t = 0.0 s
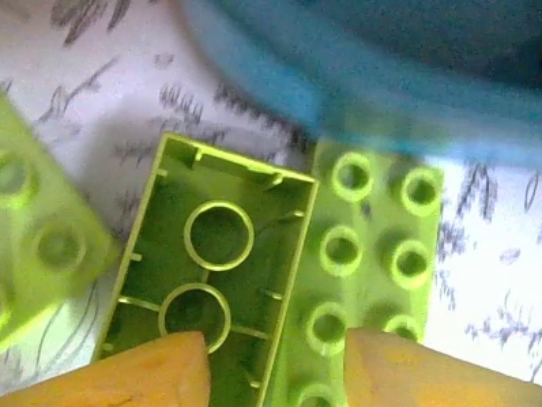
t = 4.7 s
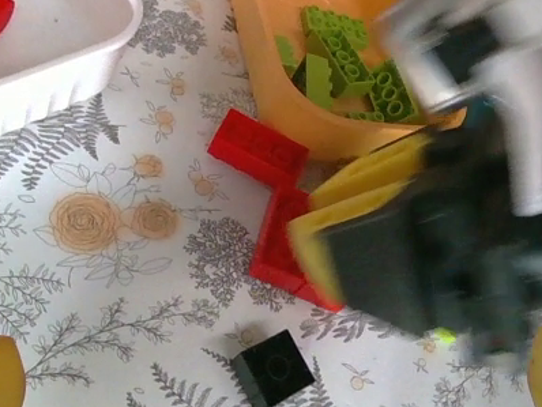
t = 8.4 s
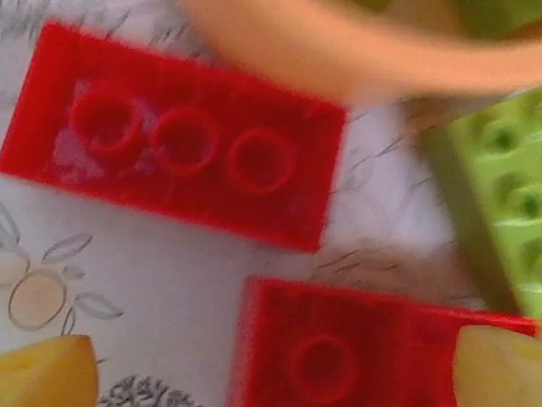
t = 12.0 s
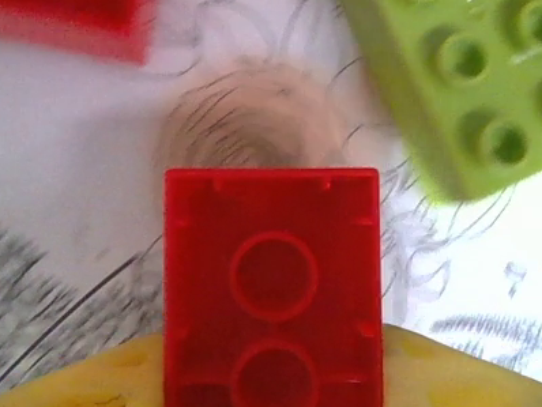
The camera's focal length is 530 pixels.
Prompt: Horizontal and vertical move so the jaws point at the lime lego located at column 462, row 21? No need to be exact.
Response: 3 cm to the right; 5 cm up

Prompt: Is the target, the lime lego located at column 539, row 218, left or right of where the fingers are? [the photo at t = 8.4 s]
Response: right

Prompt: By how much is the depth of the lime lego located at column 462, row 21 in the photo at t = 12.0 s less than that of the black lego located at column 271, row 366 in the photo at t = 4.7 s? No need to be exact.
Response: 19 cm

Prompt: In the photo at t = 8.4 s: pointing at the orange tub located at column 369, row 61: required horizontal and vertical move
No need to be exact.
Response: 1 cm to the right; 5 cm up

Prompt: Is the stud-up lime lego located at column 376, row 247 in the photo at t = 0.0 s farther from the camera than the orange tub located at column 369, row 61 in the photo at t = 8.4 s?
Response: yep

